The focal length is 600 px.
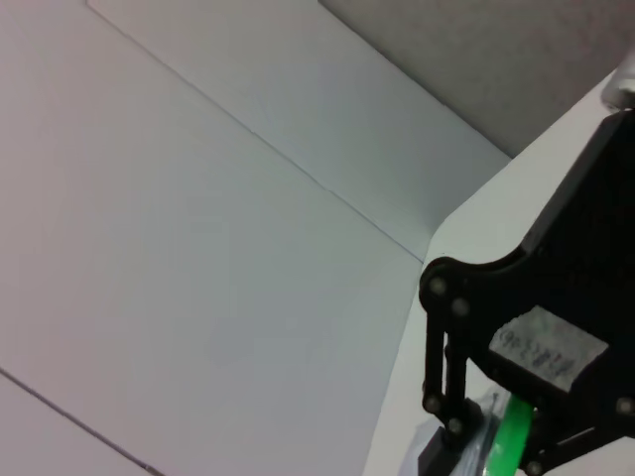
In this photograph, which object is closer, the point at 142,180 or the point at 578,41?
the point at 142,180

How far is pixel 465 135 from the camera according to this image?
898mm

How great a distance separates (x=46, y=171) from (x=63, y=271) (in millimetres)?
97

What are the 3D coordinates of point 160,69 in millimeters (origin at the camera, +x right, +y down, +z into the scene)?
(-161, -183, 652)

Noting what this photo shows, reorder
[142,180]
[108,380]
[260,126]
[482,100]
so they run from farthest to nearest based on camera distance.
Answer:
1. [482,100]
2. [260,126]
3. [142,180]
4. [108,380]

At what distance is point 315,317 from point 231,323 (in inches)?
3.65

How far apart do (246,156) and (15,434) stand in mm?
362

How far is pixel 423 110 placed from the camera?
0.878 meters

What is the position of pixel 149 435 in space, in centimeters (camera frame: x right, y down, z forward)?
(-11.6, 14.0, 43.6)

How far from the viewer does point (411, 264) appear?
70.3 centimetres

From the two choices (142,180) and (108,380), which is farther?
(142,180)

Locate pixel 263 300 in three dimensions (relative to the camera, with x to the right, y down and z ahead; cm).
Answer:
(-4.4, 5.6, 55.9)

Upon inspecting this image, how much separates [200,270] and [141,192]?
0.090 m

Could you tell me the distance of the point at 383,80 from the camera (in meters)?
0.864

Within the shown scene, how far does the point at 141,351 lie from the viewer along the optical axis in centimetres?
46.7

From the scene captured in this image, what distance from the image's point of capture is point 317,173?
0.698 meters

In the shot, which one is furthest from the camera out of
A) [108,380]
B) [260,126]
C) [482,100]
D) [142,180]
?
[482,100]

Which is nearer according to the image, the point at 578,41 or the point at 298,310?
the point at 298,310

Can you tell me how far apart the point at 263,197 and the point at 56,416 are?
303mm

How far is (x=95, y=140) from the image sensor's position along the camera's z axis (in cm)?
55.7

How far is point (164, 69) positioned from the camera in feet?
2.148

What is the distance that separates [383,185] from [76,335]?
0.422 m

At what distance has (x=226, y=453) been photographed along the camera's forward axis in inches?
18.09
